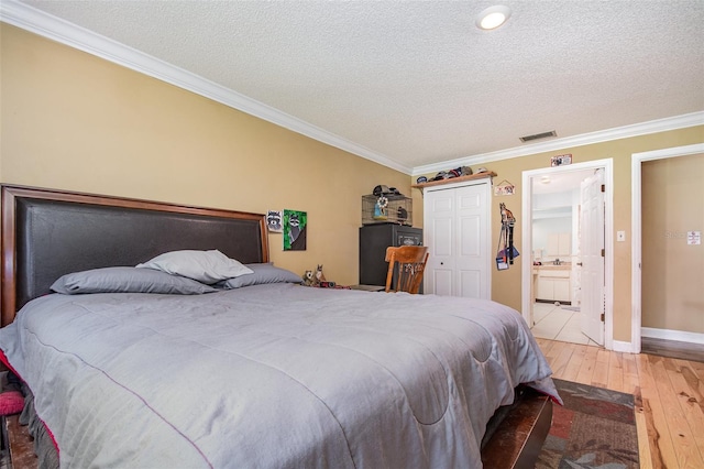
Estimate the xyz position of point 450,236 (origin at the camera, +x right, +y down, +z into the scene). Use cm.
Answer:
(147, 2, 472)

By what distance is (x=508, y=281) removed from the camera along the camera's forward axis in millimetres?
4121

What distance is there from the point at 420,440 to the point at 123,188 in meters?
2.36

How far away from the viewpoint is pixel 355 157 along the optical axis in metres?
4.13

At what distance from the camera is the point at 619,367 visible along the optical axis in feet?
9.57

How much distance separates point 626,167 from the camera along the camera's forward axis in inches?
136

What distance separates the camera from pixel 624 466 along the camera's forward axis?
1577mm

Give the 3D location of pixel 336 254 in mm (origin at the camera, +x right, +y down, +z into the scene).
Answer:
(-190, 242, 3768)

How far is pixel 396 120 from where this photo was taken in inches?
129

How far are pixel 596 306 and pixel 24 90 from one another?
5.32m

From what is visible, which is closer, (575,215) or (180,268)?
(180,268)

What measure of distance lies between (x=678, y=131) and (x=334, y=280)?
12.8 feet

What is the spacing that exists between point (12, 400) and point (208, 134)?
201 centimetres

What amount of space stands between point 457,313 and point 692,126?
12.3 ft

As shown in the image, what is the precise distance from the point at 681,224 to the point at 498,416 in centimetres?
443

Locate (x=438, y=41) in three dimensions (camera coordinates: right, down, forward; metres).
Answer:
(0.56, -1.25, 2.04)

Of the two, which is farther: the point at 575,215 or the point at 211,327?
the point at 575,215

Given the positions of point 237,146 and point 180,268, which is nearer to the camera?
point 180,268

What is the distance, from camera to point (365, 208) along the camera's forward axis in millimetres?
4250

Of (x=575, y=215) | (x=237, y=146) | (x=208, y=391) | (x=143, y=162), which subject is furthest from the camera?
(x=575, y=215)

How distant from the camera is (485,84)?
8.35 ft

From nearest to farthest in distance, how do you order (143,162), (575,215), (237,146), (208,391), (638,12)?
(208,391) < (638,12) < (143,162) < (237,146) < (575,215)

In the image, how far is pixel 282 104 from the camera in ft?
9.64
